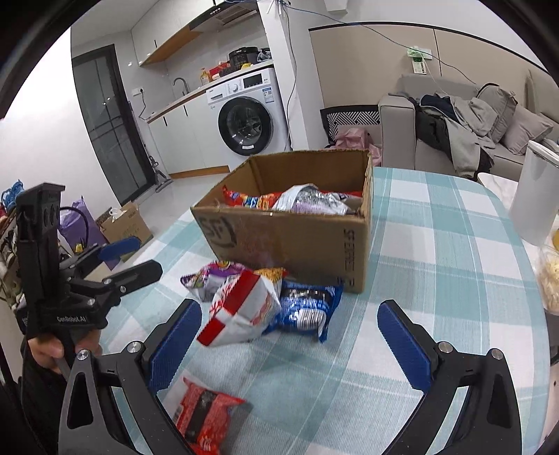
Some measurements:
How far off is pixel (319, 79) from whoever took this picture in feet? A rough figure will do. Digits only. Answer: 5
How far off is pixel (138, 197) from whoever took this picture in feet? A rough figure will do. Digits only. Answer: 7
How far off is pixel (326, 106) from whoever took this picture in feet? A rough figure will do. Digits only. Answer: 6
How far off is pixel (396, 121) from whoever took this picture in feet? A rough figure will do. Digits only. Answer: 3
